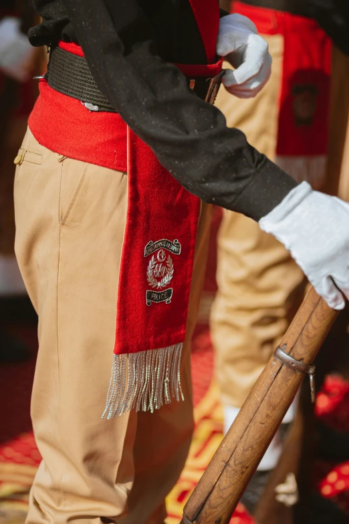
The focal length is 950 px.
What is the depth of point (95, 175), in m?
1.186
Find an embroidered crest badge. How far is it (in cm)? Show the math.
Position in the image: (160, 270)
Edges: (157, 302), (164, 238)
Apparent span = sqrt((164 - 157)**2 + (302 - 238)**2) = 64 px
True span ~ 8.4 cm
Distance = focal length * true span / apparent span = 950 * 8.4 / 64 = 124.7 cm
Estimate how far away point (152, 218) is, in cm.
120.8
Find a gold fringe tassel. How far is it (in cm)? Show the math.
Position in the image: (144, 381)
Edges: (101, 415), (181, 353)
Apparent span = sqrt((181 - 101)**2 + (415 - 353)**2) = 101 px
True span ~ 13.3 cm
Distance = focal length * true span / apparent span = 950 * 13.3 / 101 = 125.1 cm
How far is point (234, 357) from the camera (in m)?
1.739
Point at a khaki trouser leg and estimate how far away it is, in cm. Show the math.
Position in the image: (251, 259)
Edges: (238, 407), (265, 37)
Apparent span = sqrt((265 - 238)**2 + (407 - 37)**2) = 371 px
True span ~ 67.4 cm
Distance = focal length * true span / apparent span = 950 * 67.4 / 371 = 172.6 cm
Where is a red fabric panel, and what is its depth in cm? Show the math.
Position in the image: (154, 225)
Edges: (150, 149), (150, 348)
Apparent span = 348 - 149 = 199 px
True span ~ 25.4 cm
Distance = focal length * true span / apparent span = 950 * 25.4 / 199 = 121.3 cm
